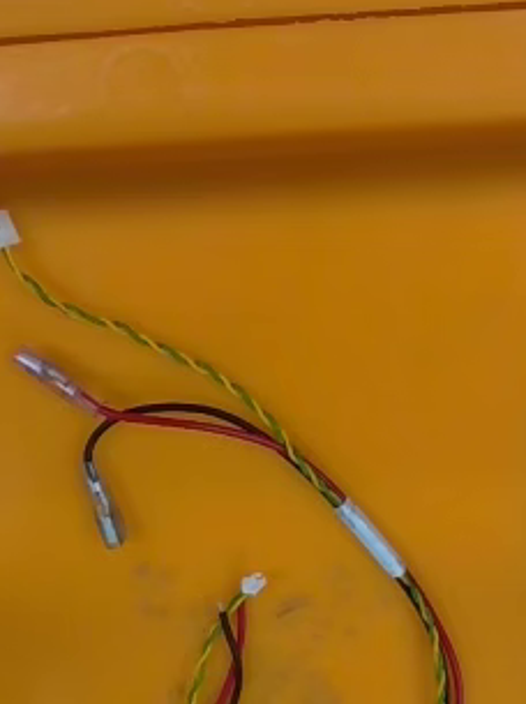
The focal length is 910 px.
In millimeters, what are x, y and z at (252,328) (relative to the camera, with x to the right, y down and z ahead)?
(-2, -5, 210)

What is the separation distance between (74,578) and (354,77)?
0.147 m

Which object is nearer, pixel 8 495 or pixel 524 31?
pixel 524 31

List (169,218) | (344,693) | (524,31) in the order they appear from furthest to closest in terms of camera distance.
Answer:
(344,693) → (169,218) → (524,31)

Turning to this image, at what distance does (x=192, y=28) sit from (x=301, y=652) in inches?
6.14

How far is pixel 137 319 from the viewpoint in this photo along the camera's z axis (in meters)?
0.211

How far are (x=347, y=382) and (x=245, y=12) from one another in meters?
0.098

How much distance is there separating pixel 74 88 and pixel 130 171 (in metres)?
0.066

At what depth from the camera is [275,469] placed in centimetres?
21.7

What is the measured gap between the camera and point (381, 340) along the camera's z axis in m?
0.209

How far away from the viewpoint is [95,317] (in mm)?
211

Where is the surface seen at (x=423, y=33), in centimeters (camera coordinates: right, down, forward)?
(2.3, -4.6, 13.3)

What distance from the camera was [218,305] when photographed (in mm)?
209

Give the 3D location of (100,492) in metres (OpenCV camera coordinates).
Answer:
(-0.039, 0.034, 0.217)

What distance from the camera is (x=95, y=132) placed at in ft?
0.459

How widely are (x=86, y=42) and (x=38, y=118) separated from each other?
0.013m

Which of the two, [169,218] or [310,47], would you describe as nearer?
[310,47]

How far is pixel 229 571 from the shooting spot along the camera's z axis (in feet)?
0.736

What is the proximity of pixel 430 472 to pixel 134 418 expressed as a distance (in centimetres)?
7.1

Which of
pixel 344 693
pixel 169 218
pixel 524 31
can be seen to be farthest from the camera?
pixel 344 693

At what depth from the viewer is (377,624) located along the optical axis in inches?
8.89

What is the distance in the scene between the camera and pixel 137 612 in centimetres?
22.9

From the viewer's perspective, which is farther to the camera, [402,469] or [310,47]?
[402,469]
